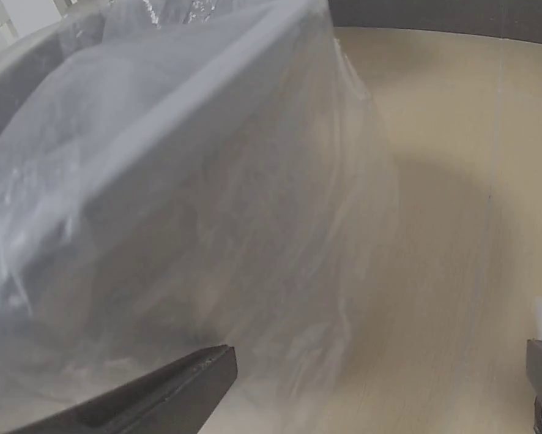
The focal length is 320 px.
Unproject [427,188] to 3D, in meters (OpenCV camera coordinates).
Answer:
(0.163, -0.029, 0.303)

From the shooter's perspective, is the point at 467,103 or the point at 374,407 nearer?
the point at 374,407

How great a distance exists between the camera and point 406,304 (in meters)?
0.25

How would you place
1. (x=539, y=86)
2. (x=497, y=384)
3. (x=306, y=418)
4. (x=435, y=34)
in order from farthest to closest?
(x=435, y=34)
(x=539, y=86)
(x=306, y=418)
(x=497, y=384)

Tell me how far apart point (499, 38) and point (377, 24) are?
0.26 m

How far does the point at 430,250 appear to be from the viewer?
0.26 metres

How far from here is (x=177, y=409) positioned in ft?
0.24

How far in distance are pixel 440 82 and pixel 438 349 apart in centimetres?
38.1

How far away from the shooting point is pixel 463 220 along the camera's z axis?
0.27m

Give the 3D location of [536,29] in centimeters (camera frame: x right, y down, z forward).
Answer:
(45.4, -34.5, 37.1)

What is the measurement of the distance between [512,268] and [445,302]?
0.231 ft

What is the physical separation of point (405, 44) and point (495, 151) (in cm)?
31.8

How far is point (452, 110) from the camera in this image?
357 mm

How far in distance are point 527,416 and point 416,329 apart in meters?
0.11

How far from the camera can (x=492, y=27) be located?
424 mm

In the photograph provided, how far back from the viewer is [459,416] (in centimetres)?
18.2

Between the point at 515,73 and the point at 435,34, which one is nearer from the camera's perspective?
the point at 515,73

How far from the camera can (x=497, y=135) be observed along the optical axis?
1.011ft

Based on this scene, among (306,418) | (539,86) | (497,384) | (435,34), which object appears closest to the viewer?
(497,384)

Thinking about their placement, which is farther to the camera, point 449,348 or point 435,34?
point 435,34

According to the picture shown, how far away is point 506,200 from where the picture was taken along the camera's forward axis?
0.844 feet

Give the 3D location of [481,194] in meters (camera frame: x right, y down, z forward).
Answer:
(0.212, -0.020, 0.273)

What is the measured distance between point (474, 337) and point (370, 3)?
2.061 ft
